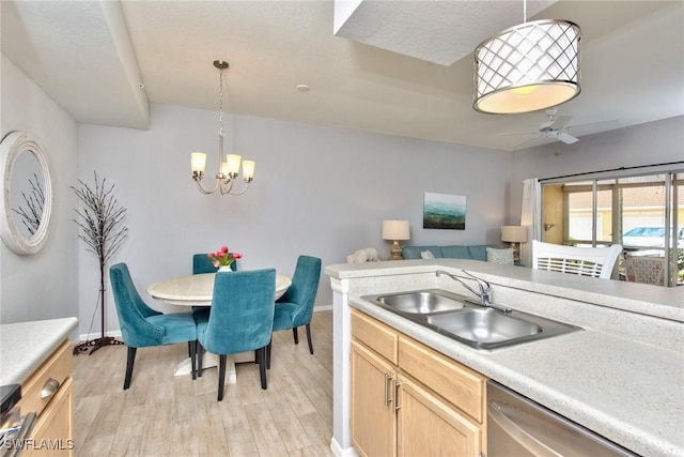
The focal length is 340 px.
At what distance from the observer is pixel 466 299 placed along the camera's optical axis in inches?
67.9

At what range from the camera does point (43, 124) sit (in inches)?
108

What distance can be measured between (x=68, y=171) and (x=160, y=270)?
4.38 ft

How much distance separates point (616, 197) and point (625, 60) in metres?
3.07

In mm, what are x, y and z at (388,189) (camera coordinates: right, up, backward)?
(737, 610, -5316)

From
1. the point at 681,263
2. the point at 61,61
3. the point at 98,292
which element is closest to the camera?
the point at 61,61

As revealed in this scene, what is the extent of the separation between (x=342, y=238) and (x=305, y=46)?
2800 mm

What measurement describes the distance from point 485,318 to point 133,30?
2943 millimetres

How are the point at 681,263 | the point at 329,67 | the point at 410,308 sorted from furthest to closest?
the point at 681,263 → the point at 329,67 → the point at 410,308

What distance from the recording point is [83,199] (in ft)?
11.8

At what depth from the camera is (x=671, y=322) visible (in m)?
1.04

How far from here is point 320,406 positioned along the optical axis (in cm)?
234

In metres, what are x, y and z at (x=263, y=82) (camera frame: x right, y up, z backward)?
(-0.78, 1.44, -3.32)

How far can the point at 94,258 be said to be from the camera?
3.67 m

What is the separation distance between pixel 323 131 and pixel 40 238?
132 inches

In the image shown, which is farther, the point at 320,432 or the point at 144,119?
the point at 144,119

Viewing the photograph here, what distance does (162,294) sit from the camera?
249cm

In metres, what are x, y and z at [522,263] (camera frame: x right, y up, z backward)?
(3.26, -0.64, -6.08)

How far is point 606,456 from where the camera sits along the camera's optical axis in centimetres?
71

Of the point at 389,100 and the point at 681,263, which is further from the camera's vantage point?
the point at 681,263

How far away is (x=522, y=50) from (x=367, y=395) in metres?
1.57

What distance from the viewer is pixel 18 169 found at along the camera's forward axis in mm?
2291

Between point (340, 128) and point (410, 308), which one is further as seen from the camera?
point (340, 128)
